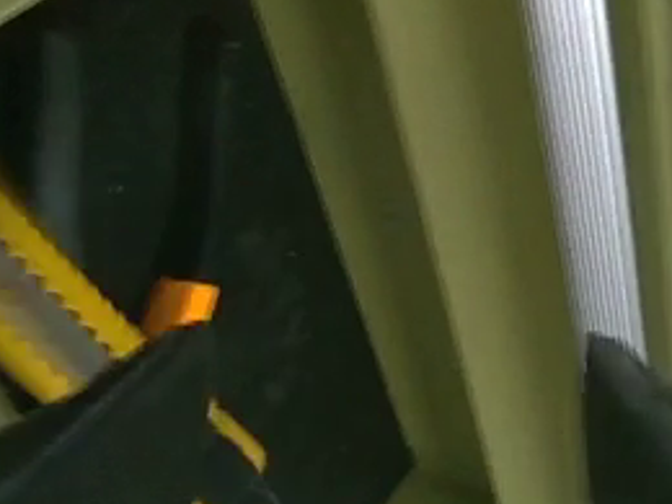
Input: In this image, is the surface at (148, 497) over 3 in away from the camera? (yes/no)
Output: yes
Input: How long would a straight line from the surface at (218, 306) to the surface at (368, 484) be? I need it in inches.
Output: 4.1 in
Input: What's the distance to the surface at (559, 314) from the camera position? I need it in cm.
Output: 20.9 cm
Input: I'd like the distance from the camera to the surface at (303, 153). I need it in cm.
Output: 28.0 cm
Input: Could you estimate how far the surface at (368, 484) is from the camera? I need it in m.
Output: 0.336 m
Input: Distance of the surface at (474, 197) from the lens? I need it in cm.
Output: 20.7 cm
